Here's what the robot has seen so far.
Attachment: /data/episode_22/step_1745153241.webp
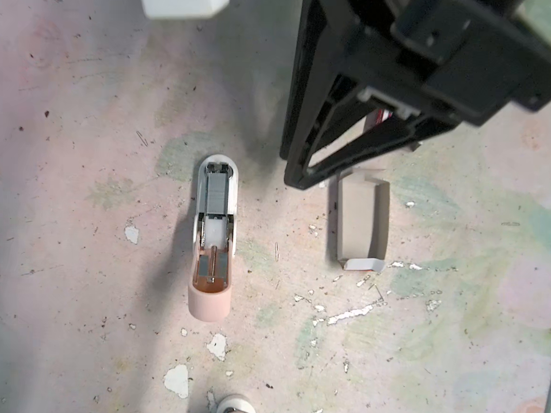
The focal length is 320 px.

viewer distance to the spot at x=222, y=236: 203 mm.
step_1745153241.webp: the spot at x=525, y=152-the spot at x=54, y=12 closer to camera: The spot at x=54, y=12.
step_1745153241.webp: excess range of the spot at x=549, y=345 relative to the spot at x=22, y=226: 51 mm.
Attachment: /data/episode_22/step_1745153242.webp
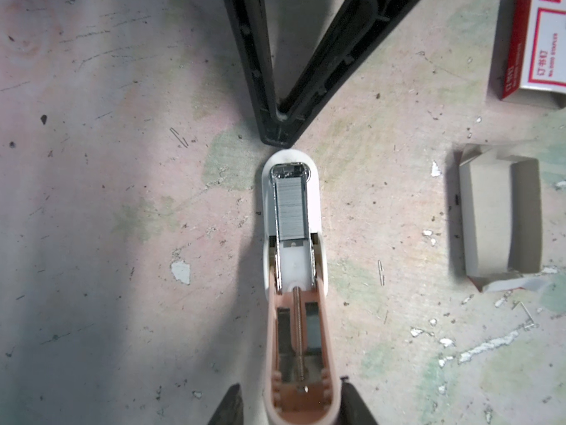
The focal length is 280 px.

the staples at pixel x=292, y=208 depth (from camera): 130 mm.
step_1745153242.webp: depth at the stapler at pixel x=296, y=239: 128 mm.
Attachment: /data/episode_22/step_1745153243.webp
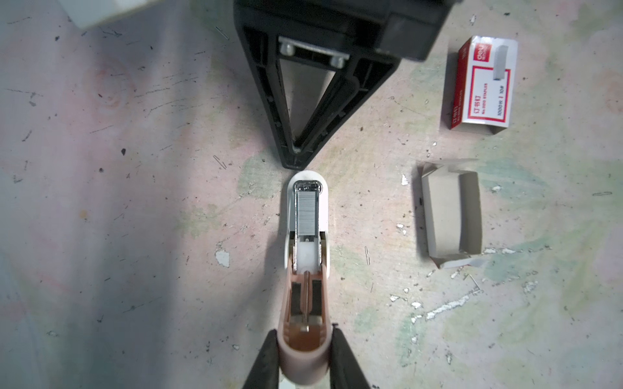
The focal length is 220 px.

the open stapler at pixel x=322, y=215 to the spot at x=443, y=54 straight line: 135 mm.
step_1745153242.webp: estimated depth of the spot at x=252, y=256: 143 mm.
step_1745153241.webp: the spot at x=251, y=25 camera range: 250 mm.
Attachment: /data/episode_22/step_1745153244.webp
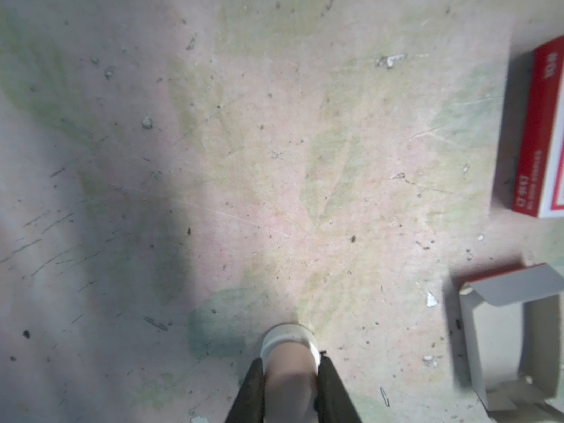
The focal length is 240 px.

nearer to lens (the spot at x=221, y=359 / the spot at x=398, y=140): The spot at x=398, y=140.
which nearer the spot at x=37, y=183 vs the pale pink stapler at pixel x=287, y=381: The pale pink stapler at pixel x=287, y=381.
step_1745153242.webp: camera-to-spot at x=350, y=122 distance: 145 mm.
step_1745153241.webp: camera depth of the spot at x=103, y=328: 195 mm.
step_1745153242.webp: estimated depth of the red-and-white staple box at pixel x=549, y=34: 130 mm.
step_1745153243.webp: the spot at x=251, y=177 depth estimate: 156 mm.
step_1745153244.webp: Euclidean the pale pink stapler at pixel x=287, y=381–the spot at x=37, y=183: 125 mm.
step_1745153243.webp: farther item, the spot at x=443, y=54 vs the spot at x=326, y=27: The spot at x=443, y=54.
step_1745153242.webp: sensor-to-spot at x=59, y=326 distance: 146 mm.
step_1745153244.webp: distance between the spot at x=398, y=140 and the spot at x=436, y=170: 19 mm.
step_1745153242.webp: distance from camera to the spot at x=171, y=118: 149 mm.
